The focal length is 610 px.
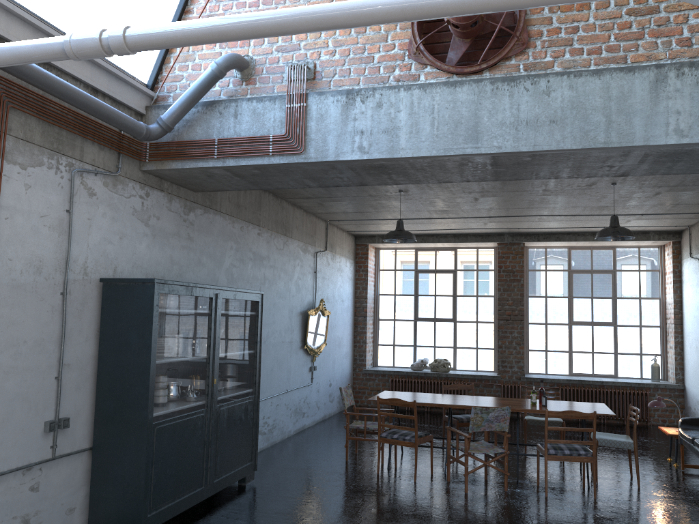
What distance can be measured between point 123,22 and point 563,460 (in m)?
6.56

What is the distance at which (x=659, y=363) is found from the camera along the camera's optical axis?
12.9m

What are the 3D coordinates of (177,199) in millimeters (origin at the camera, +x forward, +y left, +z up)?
(6791, 1926, 701)

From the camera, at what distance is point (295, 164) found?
5.71 metres

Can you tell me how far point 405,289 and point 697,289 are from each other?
6.09 meters

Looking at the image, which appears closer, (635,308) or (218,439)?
(218,439)

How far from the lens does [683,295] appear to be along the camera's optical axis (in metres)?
12.0

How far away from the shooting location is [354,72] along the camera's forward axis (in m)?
5.69

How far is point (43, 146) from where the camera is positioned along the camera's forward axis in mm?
4879

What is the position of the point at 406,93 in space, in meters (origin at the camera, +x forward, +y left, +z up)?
(5.42, -0.51, 1.51)

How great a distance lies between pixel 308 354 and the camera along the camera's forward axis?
1094 cm

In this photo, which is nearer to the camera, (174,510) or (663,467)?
(174,510)

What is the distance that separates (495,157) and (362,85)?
4.63 feet

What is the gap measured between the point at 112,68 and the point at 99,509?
3947 mm

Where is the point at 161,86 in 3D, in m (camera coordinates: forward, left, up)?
(6.17, 1.92, 1.79)

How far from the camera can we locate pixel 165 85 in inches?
246

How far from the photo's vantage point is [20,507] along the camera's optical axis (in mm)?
4648

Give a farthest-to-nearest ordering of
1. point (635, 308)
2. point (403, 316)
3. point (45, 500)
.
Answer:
point (403, 316) > point (635, 308) > point (45, 500)

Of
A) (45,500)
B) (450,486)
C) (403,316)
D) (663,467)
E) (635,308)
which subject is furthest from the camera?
(403,316)

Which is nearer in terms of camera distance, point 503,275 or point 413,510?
point 413,510

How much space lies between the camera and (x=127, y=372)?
5.32 m

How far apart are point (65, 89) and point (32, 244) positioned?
4.10 ft

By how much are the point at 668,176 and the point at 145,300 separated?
6.52 meters
